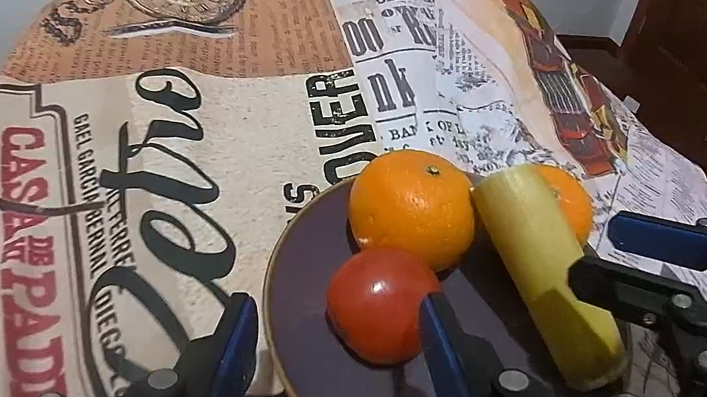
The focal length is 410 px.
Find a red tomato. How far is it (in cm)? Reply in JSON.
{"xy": [381, 305], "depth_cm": 15.0}
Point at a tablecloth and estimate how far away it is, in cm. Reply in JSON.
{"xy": [142, 184], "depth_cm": 22.8}
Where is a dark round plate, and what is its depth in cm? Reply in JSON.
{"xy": [300, 302], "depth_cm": 17.9}
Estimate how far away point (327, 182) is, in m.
0.257
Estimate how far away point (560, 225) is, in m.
0.164
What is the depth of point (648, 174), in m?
0.275
